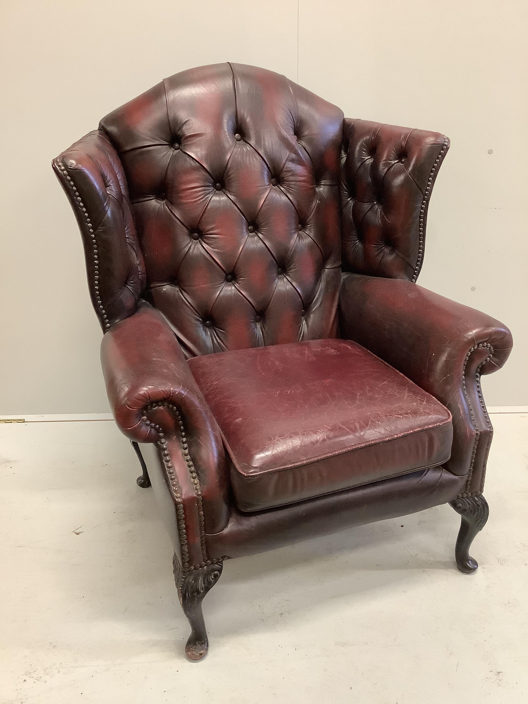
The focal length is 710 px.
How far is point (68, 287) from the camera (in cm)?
208.5
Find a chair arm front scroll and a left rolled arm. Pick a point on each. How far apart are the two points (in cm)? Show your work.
Chair arm front scroll: at (168, 417), depth ≈ 131.2 cm
Left rolled arm: at (432, 355), depth ≈ 153.0 cm
Gap in the image plane ≈ 55.4 cm
Depth gap = 153.0 - 131.2 = 21.8 cm
Distance = sqrt(gap in the image plane^2 + depth gap^2) = sqrt(55.4^2 + 21.8^2) = 59.5 cm
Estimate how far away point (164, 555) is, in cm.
169.6
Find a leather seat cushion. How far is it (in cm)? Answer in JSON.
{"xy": [317, 419], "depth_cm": 140.3}
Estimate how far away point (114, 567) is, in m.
1.664
